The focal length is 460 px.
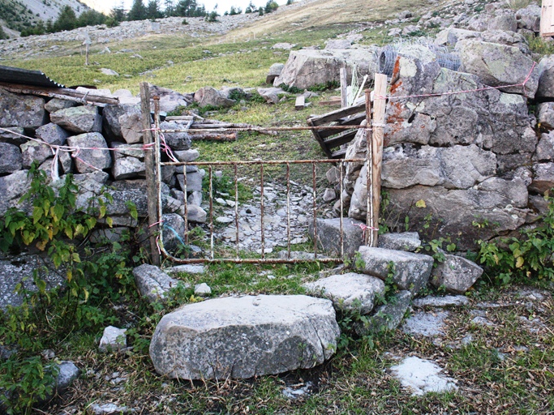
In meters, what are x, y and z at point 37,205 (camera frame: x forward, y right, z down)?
(4.22, -2.16, -0.02)

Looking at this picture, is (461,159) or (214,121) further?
(214,121)

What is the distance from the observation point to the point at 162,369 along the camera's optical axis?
3.55 meters

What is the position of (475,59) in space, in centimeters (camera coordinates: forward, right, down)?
(513, 223, -166)

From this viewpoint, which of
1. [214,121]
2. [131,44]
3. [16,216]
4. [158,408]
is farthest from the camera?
[131,44]

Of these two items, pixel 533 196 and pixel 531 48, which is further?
pixel 531 48

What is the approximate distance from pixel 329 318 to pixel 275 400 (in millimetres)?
810

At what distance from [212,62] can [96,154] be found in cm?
2007

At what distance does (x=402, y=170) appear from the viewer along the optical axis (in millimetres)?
4971

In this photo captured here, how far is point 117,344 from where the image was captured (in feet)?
12.8

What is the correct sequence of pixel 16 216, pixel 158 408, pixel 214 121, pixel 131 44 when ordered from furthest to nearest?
pixel 131 44 > pixel 214 121 > pixel 16 216 > pixel 158 408

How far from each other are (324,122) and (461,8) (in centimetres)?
2856

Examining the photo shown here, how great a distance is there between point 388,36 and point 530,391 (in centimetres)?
2580

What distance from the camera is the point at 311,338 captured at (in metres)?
3.62

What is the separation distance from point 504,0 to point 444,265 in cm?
2719

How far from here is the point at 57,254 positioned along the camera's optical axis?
165 inches

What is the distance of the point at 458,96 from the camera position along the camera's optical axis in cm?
500

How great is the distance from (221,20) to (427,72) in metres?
50.6

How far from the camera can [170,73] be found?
67.4 feet

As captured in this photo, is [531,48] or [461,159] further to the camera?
[531,48]

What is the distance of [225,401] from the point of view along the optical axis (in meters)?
3.33

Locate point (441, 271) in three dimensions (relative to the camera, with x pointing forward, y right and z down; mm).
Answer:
(4659, 1673, 655)

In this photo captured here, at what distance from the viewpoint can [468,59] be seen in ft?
17.1
